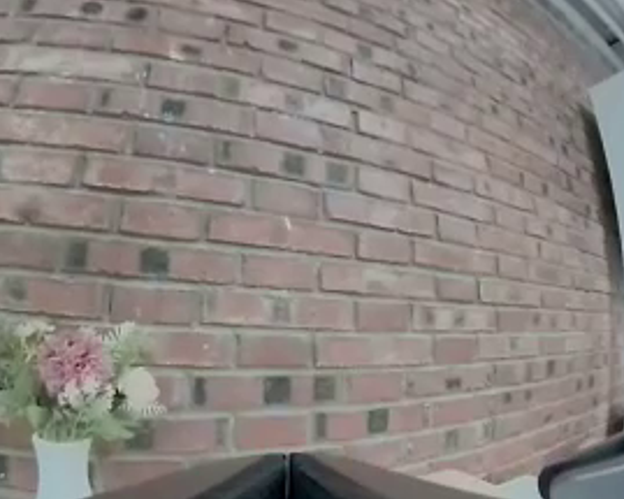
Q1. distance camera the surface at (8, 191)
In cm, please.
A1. 38.9 centimeters

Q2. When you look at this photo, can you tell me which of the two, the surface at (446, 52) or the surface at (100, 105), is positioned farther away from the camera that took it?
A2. The surface at (446, 52)

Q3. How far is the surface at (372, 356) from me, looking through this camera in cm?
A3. 57.5 centimeters

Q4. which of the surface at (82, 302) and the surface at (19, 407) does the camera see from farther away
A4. The surface at (82, 302)

